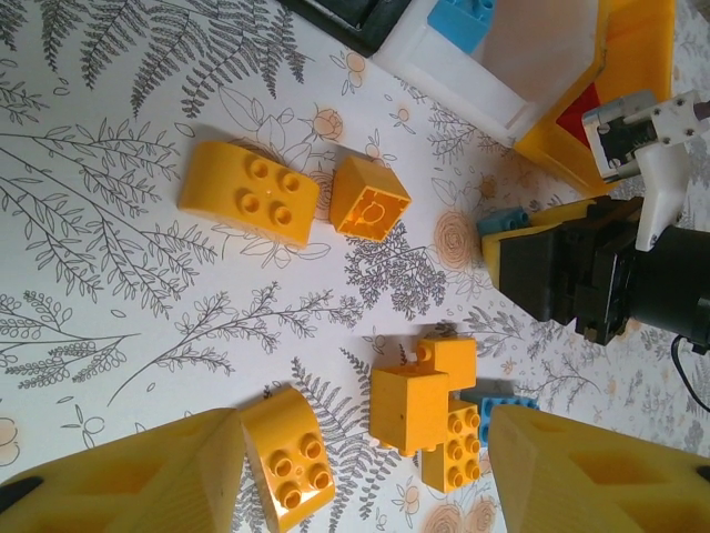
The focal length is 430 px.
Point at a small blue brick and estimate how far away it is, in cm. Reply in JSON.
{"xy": [479, 402], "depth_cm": 28.3}
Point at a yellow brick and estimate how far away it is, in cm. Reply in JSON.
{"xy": [237, 188], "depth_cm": 18.6}
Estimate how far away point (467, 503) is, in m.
0.296
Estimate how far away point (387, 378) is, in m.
0.238
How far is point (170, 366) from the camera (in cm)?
18.6
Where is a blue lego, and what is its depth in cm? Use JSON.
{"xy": [464, 21], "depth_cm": 22.1}
